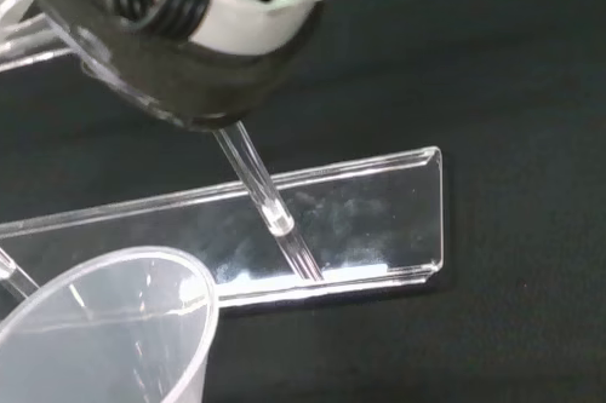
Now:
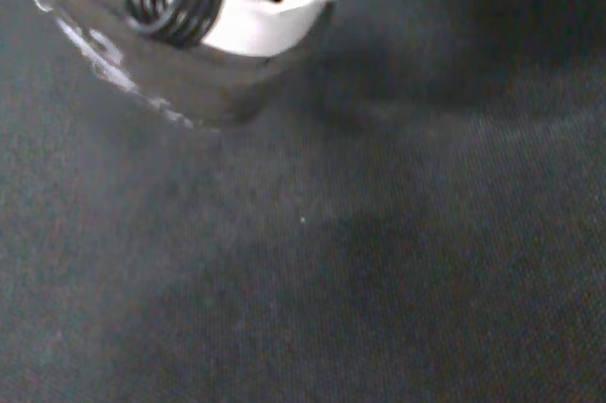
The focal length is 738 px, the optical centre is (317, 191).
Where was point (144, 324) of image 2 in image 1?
out of view
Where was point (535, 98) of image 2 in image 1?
out of view
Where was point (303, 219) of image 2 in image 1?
out of view
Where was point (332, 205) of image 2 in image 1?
out of view
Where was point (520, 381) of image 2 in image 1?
out of view
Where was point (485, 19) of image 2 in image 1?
out of view
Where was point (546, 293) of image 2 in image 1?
out of view
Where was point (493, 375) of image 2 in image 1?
out of view
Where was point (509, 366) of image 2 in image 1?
out of view
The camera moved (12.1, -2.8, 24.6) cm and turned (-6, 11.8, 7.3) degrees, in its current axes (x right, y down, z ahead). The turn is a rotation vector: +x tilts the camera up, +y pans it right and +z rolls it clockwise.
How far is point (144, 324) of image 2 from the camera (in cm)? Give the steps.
In image 1: out of view, so can't triangulate
Depth ≈ 13.5 cm
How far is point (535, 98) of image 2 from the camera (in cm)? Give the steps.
In image 1: out of view, so can't triangulate
Depth ≈ 13.9 cm
